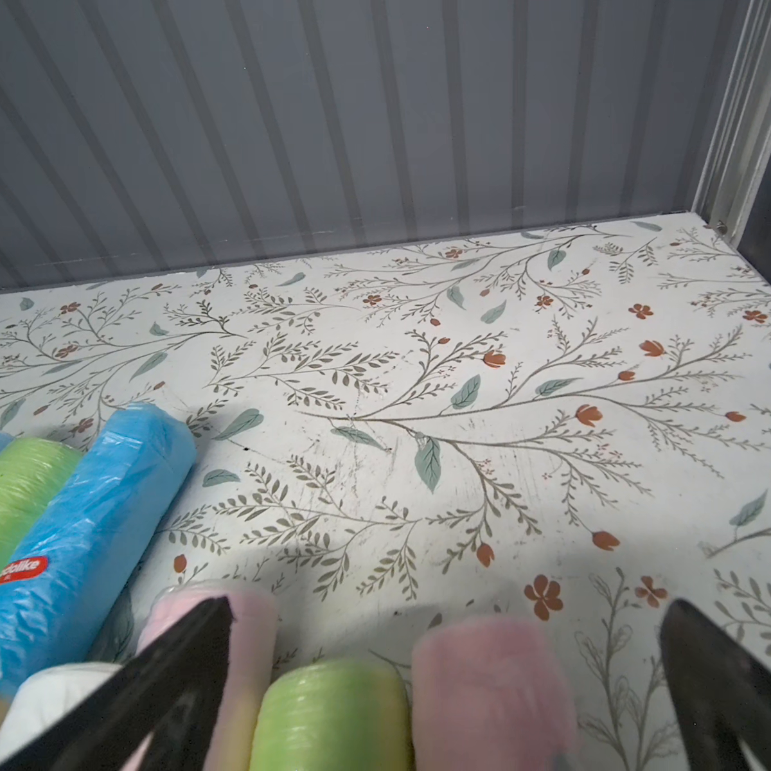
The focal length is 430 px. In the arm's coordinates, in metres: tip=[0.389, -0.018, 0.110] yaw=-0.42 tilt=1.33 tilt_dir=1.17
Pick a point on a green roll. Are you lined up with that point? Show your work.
Green roll: at (332, 714)
Going straight down, the gripper lands at: (466, 702)
Error right in the image ≈ -0.041 m
Error up in the image ≈ -0.002 m
Image right, in the arm's axes = (cos(yaw), sin(yaw)) = (cos(-0.42), sin(-0.42)) = (0.913, -0.408)
Image up, in the arm's axes = (-sin(yaw), cos(yaw)) = (0.408, 0.913)
Move = error right * image right + error up * image up = -0.041 * (0.913, -0.408) + (-0.002) * (0.408, 0.913) = (-0.038, 0.015) m
Target = tip + move = (0.389, -0.018) + (-0.038, 0.015) = (0.351, -0.003) m
Distance to move = sqrt((-0.038)^2 + 0.015^2) = 0.041 m
Lined up (within 0.02 m)? 0.041 >= 0.02, so no
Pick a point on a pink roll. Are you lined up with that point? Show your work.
Pink roll: at (493, 688)
Going straight down, the gripper lands at: (466, 702)
Error right in the image ≈ 0.009 m
Error up in the image ≈ 0.003 m
Image right, in the arm's axes = (cos(yaw), sin(yaw)) = (cos(-0.42), sin(-0.42)) = (0.913, -0.408)
Image up, in the arm's axes = (-sin(yaw), cos(yaw)) = (0.408, 0.913)
Move = error right * image right + error up * image up = 0.009 * (0.913, -0.408) + 0.003 * (0.408, 0.913) = (0.009, -0.001) m
Target = tip + move = (0.389, -0.018) + (0.009, -0.001) = (0.398, -0.019) m
Distance to move = sqrt(0.009^2 + (-0.001)^2) = 0.009 m
Lined up (within 0.02 m)? 0.009 < 0.02, so yes
